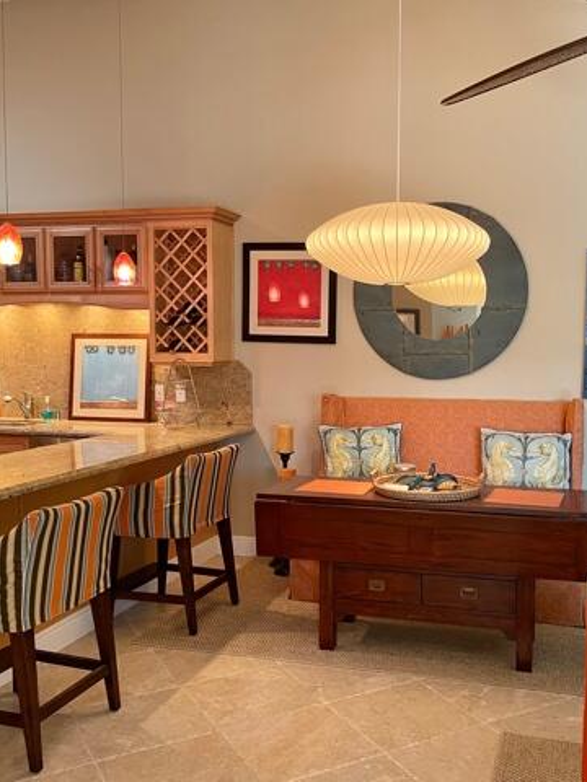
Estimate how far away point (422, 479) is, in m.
3.753
